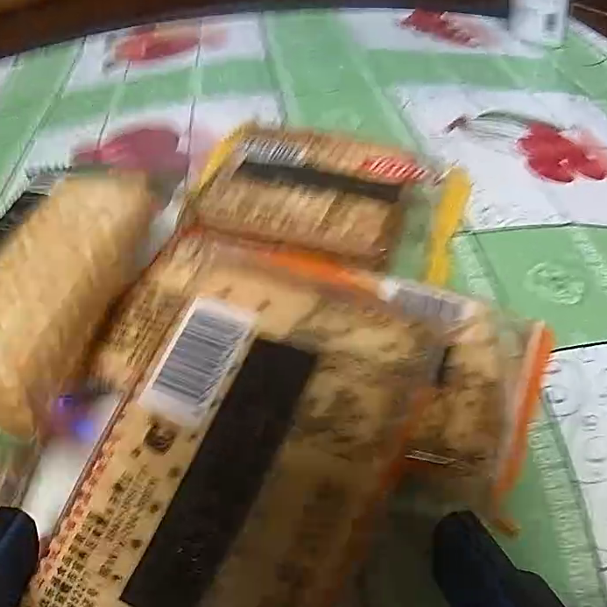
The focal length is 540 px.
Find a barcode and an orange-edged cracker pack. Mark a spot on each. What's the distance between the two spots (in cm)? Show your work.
Barcode: at (211, 336), depth ≈ 11.1 cm
Orange-edged cracker pack: at (226, 503), depth ≈ 9.6 cm
Offset across the image ≈ 3.1 cm
Depth offset = 11.1 - 9.6 = 1.5 cm
Distance = √(offset across the image² + depth offset²) = √(3.1² + 1.5²) = 3.4 cm
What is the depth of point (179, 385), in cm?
10.8
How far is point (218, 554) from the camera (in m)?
0.092
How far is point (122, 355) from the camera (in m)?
0.139
